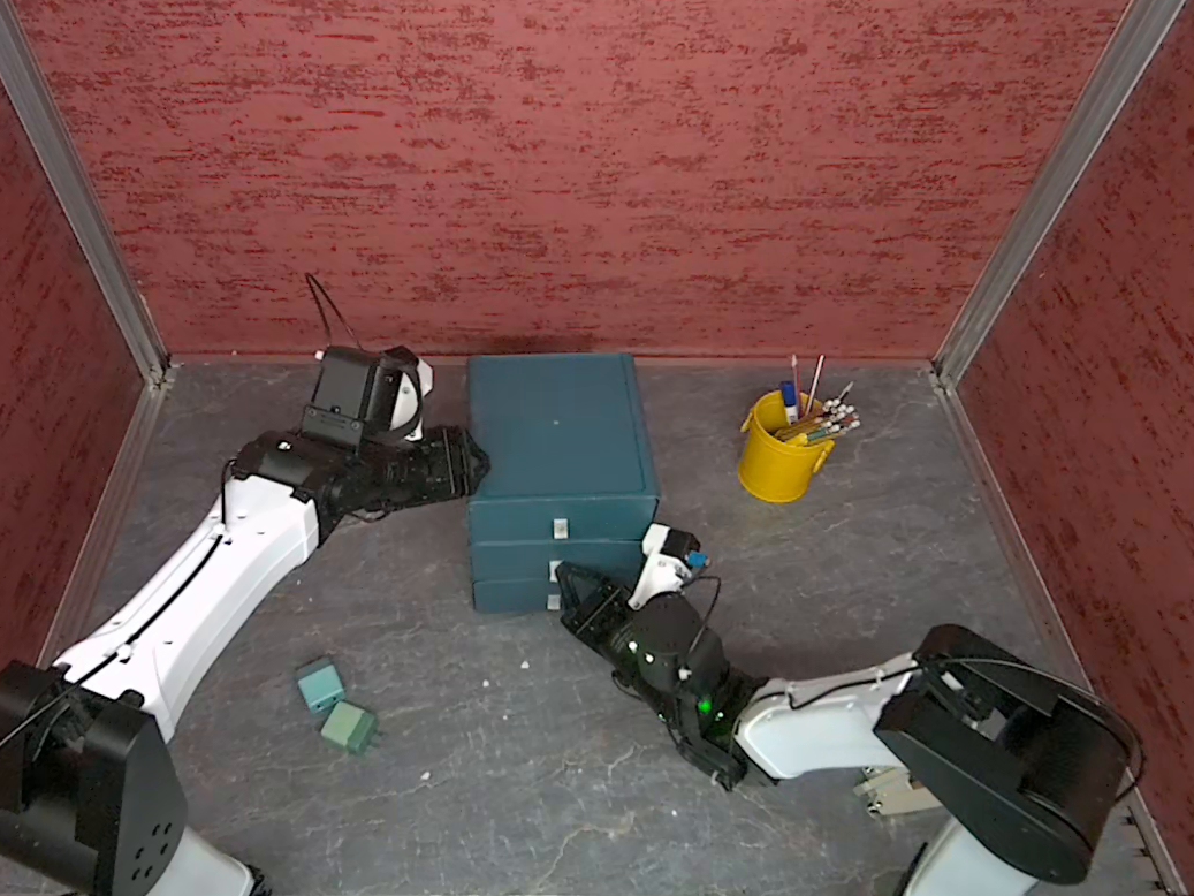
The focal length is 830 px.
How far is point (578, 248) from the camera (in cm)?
111.7
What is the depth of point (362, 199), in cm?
105.6
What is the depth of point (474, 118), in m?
0.965
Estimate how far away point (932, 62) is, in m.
0.922
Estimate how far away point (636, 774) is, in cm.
86.1
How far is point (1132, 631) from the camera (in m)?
0.911
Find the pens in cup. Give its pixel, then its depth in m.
(818, 418), 0.956 m
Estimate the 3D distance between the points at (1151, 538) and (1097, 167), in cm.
42.9
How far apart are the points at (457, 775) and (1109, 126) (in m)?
1.021
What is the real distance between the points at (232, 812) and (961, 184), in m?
1.109
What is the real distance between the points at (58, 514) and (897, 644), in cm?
101.5
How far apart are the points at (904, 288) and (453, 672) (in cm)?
81.6
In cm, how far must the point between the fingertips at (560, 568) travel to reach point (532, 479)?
11.8
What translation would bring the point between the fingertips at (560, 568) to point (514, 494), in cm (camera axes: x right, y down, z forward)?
-4.9, -8.3, -7.1
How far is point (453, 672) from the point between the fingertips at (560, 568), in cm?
17.6
